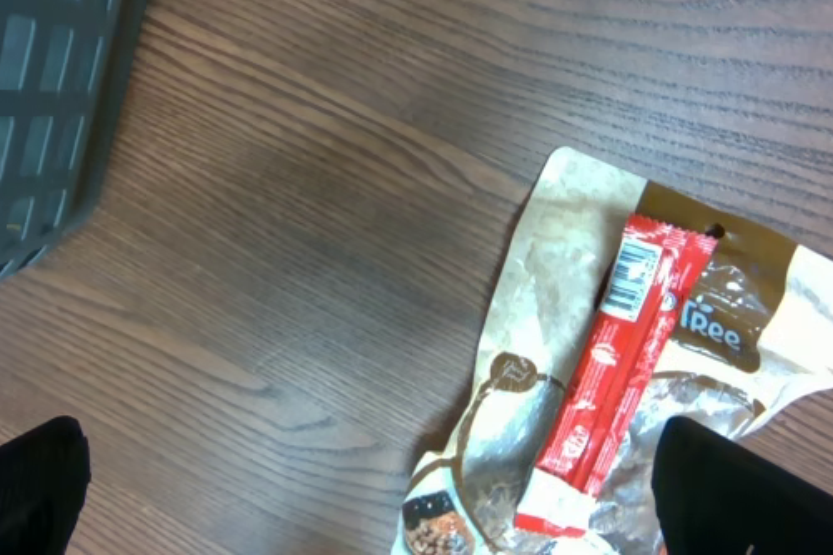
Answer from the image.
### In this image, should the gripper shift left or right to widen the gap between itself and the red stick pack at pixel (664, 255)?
left

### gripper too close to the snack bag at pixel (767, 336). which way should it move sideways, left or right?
left

